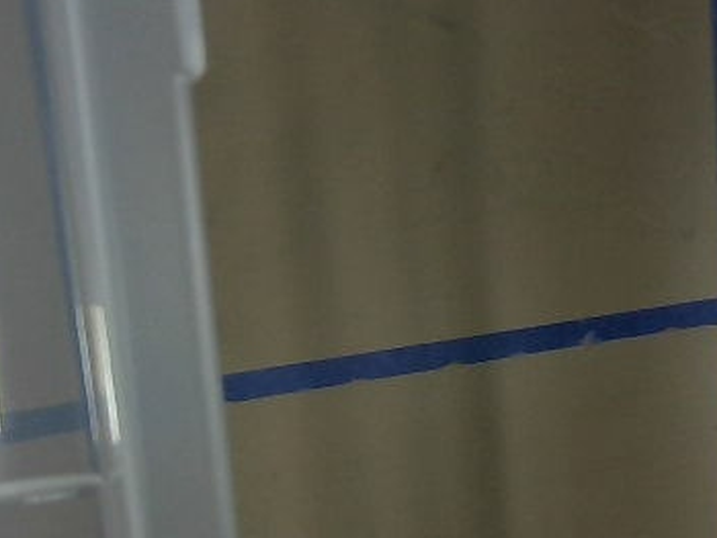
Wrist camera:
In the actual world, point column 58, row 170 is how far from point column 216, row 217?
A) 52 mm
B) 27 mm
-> A
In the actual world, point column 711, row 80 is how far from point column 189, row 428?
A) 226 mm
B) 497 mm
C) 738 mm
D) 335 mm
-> A
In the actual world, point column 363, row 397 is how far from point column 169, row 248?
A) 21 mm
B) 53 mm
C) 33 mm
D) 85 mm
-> D
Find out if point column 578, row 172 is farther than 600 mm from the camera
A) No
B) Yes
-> A
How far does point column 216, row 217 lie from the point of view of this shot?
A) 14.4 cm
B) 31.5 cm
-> B
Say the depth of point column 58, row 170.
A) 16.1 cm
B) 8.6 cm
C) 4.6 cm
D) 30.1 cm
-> D
